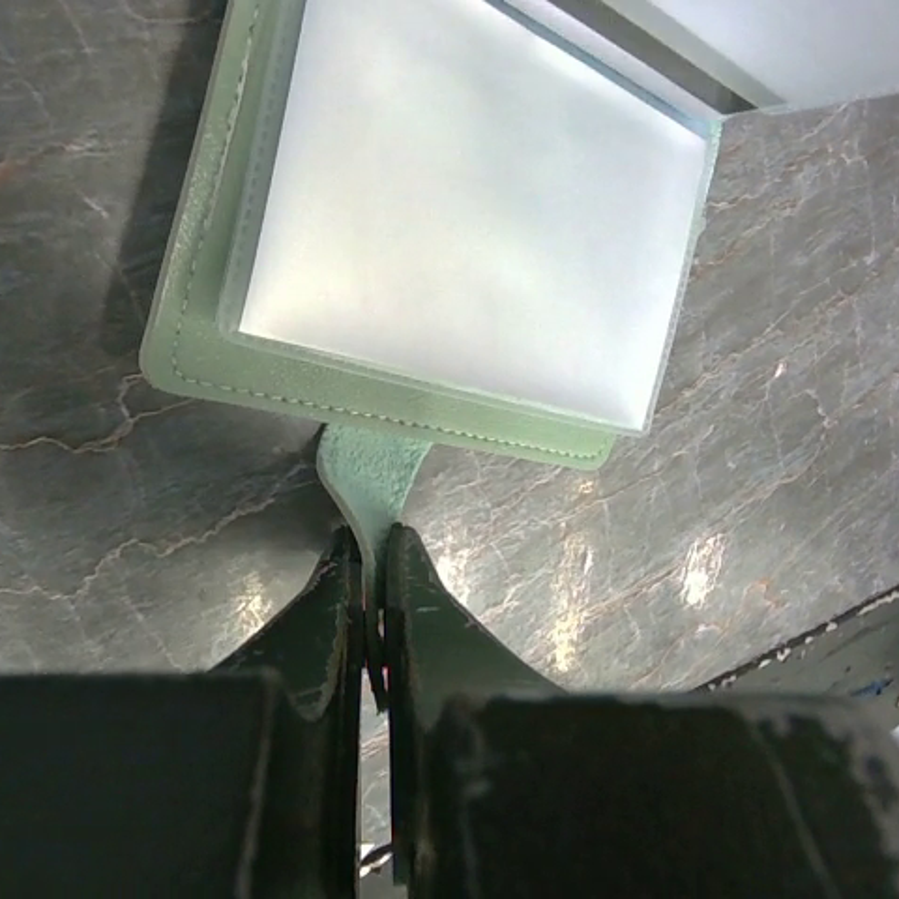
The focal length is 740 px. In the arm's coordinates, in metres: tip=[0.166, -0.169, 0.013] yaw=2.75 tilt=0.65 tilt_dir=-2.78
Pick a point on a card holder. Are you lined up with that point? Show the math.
Card holder: at (199, 281)
Spot straight below the gripper: (362, 533)
Offset right in the image: about -0.033 m
Offset up in the image: about 0.059 m
Image right, in the arm's axes = (cos(yaw), sin(yaw)) = (cos(2.75), sin(2.75)) = (-0.924, 0.382)
Image up, in the arm's axes = (-sin(yaw), cos(yaw)) = (-0.382, -0.924)
Move = offset right * image right + offset up * image up = -0.033 * (-0.924, 0.382) + 0.059 * (-0.382, -0.924) = (0.008, -0.067) m
New position = tip + move = (0.166, -0.169) + (0.008, -0.067) = (0.174, -0.236) m
Length of the move = sqrt(0.008^2 + (-0.067)^2) = 0.067 m
Lined up (within 0.02 m)? 0.067 >= 0.02, so no
